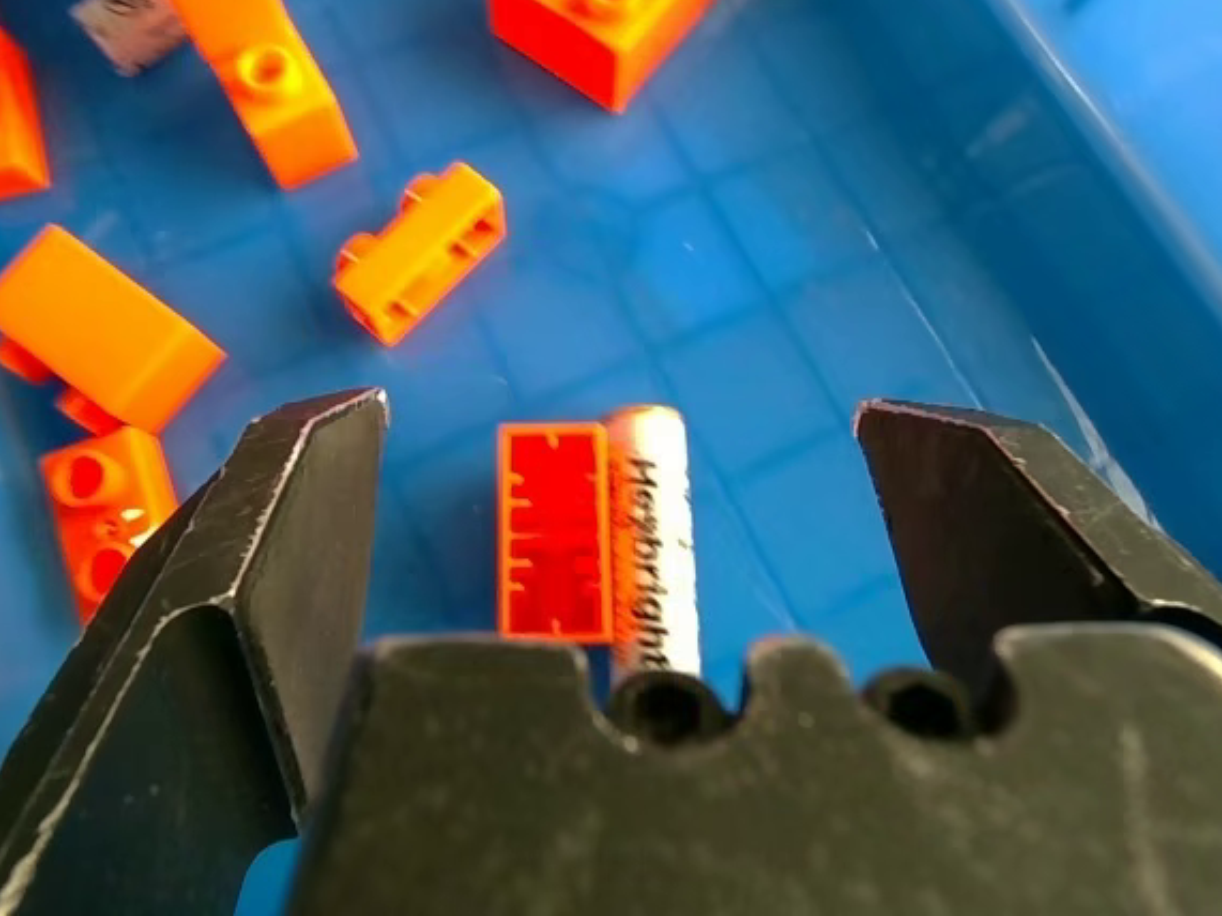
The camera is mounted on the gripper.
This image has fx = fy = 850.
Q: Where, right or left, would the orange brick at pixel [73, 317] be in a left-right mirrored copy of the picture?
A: Right.
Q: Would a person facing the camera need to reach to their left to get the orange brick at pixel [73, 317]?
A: No.
